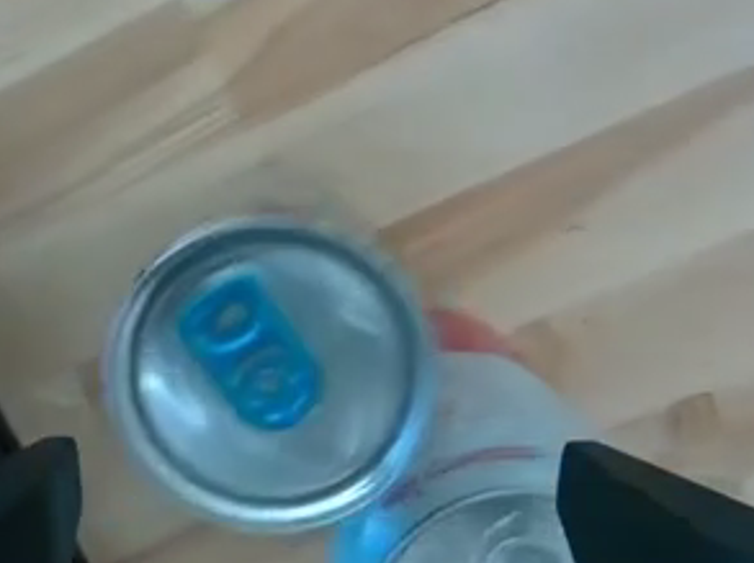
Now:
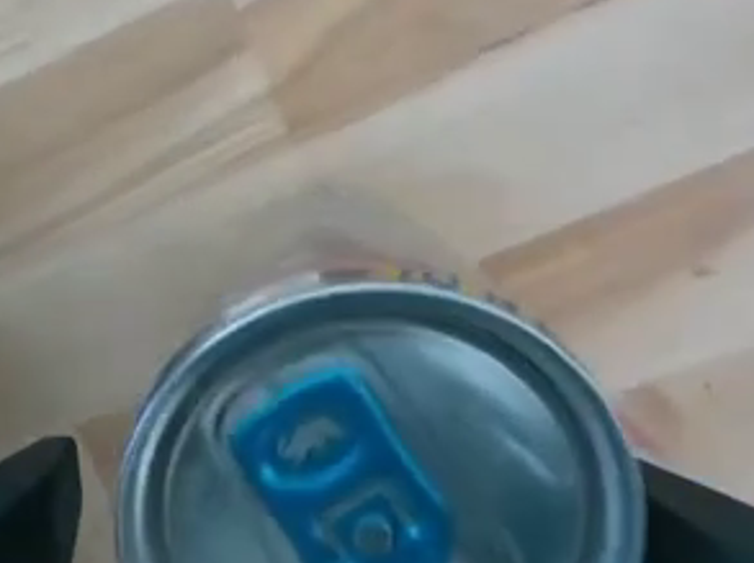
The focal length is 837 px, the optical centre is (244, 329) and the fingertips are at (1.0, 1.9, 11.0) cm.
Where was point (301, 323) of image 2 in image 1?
[219, 248]
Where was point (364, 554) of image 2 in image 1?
[263, 393]
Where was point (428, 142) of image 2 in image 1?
[354, 125]
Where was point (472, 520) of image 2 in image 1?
[324, 373]
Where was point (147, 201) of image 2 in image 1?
[127, 179]
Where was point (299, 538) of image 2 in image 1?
[223, 384]
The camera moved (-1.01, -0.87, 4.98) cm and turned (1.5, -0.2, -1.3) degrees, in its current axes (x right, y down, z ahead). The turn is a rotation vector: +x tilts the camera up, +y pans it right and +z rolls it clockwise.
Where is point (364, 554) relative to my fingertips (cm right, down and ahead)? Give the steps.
Match in image 1: (263, 393)
Lens distortion: small
Corrected for the turn = (263, 393) rotated by (-1.5, 0.2, 1.3) degrees = (264, 416)
Shift in y = 416 - 554 = -138 px
Pixels from centre = 416 - 329 = 87 px
Depth = (focal length × move down - pixels from centre × move ahead) / shift = (837 × (-0.87) - 87 × 4.98) / (-138) = (-728.19 - 433.26) / (-138) = -1161.45 / (-138) = 8.4 cm
Right of the camera = (x - centre x) × depth / focal length = (364 - 244) × 8.4 / 837 = 1.2 cm
Down from the camera = (y - centre y) × depth / focal length = (554 - 329) × 8.4 / 837 = 2.3 cm
From the fingertips = (right, down, depth) - fingertips = (1.2, 2.3, 8.4) - (1.0, 1.9, 11.0) = (0.2, 0.4, -2.6) cm
Between the fingers? maybe
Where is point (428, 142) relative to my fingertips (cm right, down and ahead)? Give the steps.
Match in image 1: (354, 125)
Lens distortion: small
Corrected for the turn = (354, 125) rotated by (-1.5, 0.2, 1.3) degrees = (361, 151)
Shift in x = 361 - 428 = -67 px
Pixels from centre = 361 - 244 = 117 px
Depth = (focal length × move right - pixels from centre × move ahead) / shift = (837 × (-1.01) - 117 × 4.98) / (-67) = (-845.37 - 582.66) / (-67) = -1428.03 / (-67) = 21.3 cm
Right of the camera = (x - centre x) × depth / focal length = (428 - 244) × 21.3 / 837 = 4.7 cm
Down from the camera = (y - centre y) × depth / focal length = (142 - 329) × 21.3 / 837 = -4.8 cm
From the fingertips = (right, down, depth) - fingertips = (4.7, -4.8, 21.3) - (1.0, 1.9, 11.0) = (3.7, -6.7, 10.3) cm
Between the fingers? no
